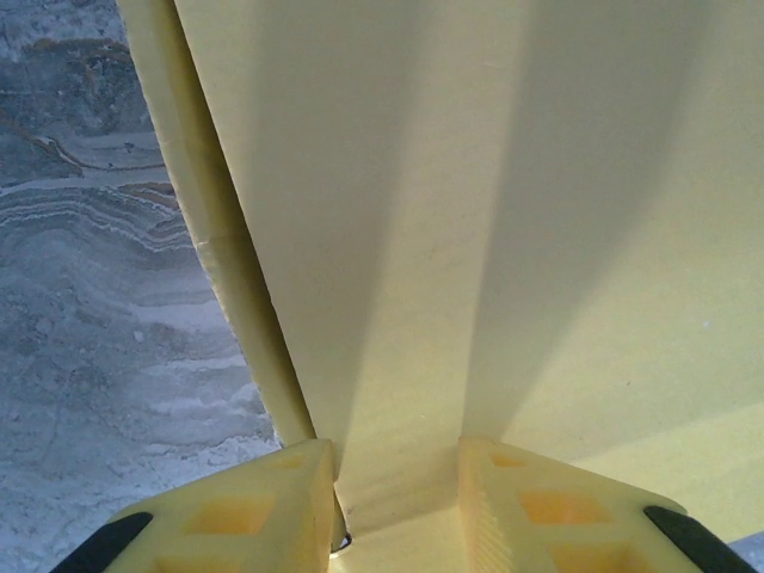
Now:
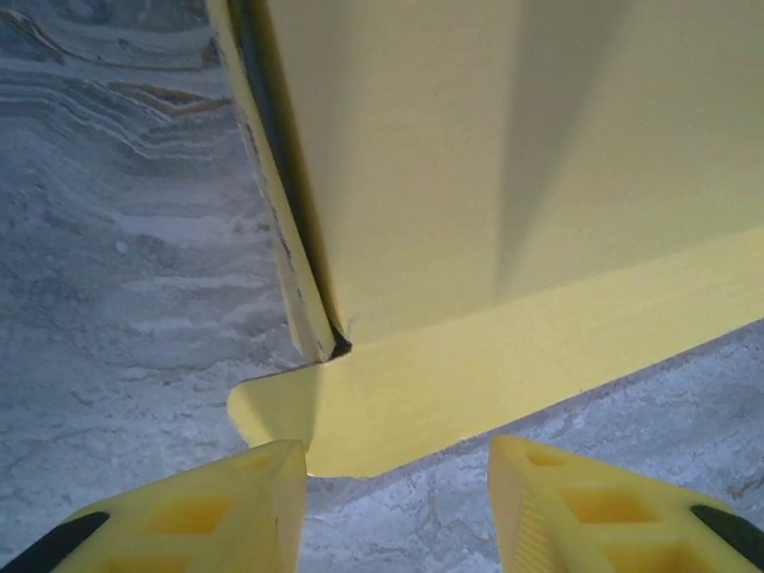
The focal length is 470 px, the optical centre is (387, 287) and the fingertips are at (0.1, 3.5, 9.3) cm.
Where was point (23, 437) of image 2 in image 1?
[72, 502]
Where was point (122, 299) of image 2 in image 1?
[142, 382]
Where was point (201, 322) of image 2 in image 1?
[211, 402]
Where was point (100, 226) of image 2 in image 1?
[120, 318]
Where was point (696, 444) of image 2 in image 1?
out of view
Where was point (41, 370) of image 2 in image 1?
[82, 447]
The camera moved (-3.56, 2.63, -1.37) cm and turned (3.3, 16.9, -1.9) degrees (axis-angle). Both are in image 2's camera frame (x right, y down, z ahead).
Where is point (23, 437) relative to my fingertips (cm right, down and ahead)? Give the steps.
In image 1: (72, 502)
Lens distortion: small
Without the rotation = (72, 502) rotated by (-3.3, -16.9, 1.9) degrees = (-218, 595)
Parallax in x = -218 − 23 = -241 px
Pixels from centre = -218 − 387 = -605 px
Depth = (focal length × move right − pixels from centre × move ahead) / parallax = (470 × (-3.56) − (-605) × (-1.37)) / (-241) = (-1673.2 − 828.85) / (-241) = -2502.05 / (-241) = 10.4 cm
Right of the camera ≈ -8.2 cm
Down from the camera ≈ 3.4 cm
From the fingertips = (right, down, depth) − fingertips = (-8.2, 3.4, 10.4) − (0.1, 3.5, 9.3) = (-8.3, -0.1, 1.1) cm
Between the fingers? no
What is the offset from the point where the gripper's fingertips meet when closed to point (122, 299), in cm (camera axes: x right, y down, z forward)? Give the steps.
In image 1: (142, 382)
Lens distortion: small
Without the rotation = (142, 382) rotated by (-3.3, -16.9, 1.9) degrees = (-85, 425)
Parallax in x = -85 − 122 = -207 px
Pixels from centre = -85 − 387 = -472 px
Depth = (focal length × move right − pixels from centre × move ahead) / parallax = (470 × (-3.56) − (-472) × (-1.37)) / (-207) = (-1673.2 − 646.64) / (-207) = -2319.84 / (-207) = 11.2 cm
Right of the camera = (x − centre x) × depth / focal length = (122 − 387) × 11.2 / 470 = -6.3 cm
Down from the camera = (y − centre y) × depth / focal length = (299 − 287) × 11.2 / 470 = 0.3 cm
From the fingertips = (right, down, depth) − fingertips = (-6.3, 0.3, 11.2) − (0.1, 3.5, 9.3) = (-6.4, -3.2, 1.9) cm
Between the fingers? no
